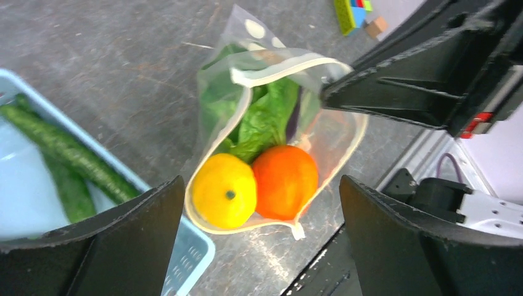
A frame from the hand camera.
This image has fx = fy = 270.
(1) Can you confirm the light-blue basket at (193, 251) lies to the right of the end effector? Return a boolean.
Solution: false
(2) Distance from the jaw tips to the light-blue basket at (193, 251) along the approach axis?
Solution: Measured along the approach axis, the fingertips are short of the light-blue basket at (193, 251) by 1.3in.
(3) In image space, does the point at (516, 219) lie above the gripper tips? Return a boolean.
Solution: False.
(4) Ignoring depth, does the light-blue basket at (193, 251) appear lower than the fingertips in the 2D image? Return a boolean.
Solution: True.
